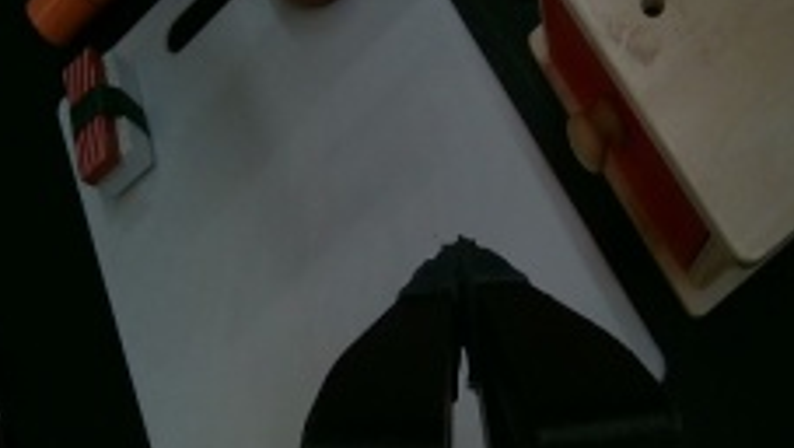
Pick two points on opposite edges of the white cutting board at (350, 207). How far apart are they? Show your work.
Physical size ≈ 26.6 cm
Edges: (123, 344), (513, 111)
Size in the image = √((513 - 123)² + (344 - 111)²) = 454 px
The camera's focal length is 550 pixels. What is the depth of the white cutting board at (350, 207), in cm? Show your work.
Distance from the camera = focal length × physical size / size in the image = 550 × 26.6 / 454 = 32.2 cm
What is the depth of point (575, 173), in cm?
28.9
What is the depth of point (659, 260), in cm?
26.4
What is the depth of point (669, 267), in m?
0.260
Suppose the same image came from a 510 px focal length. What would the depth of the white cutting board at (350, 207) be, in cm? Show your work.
Distance from the camera = focal length × physical size / size in the image = 510 × 26.6 / 454 = 29.9 cm
